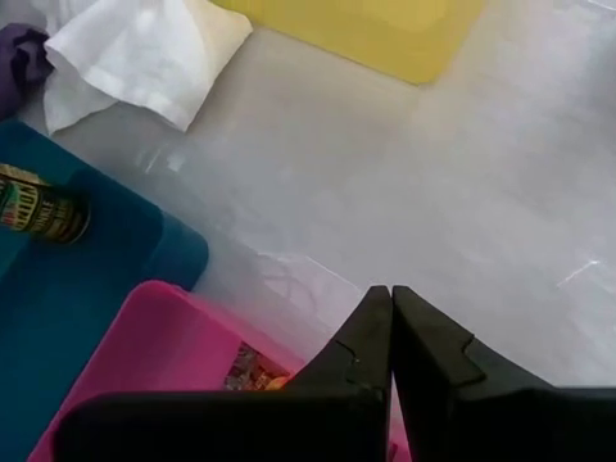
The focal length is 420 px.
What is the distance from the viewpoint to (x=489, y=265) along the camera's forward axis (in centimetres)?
26.1

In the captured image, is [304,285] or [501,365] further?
[304,285]

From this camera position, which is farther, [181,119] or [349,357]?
[181,119]

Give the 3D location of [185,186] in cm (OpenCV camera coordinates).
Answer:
(-9.9, -3.6, 35.7)

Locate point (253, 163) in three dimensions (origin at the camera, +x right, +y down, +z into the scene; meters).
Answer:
(-0.042, -0.054, 0.341)

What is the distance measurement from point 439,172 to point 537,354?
0.134 metres

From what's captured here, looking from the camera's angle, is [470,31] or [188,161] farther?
[188,161]

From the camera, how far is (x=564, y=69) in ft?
0.909

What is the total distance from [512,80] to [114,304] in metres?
0.347

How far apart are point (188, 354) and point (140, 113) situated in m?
0.222

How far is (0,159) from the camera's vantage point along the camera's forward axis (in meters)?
0.351

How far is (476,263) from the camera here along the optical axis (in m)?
0.264

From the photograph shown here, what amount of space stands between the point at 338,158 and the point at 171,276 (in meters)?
0.144

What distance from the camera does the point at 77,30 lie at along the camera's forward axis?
1.089 feet

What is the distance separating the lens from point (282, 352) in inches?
10.97

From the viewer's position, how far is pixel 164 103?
1.089 ft

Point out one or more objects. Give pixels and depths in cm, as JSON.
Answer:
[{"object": "yellow-lidded spice jar", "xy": [19, 203], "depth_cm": 31.1}]

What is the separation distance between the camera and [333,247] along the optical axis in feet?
0.985
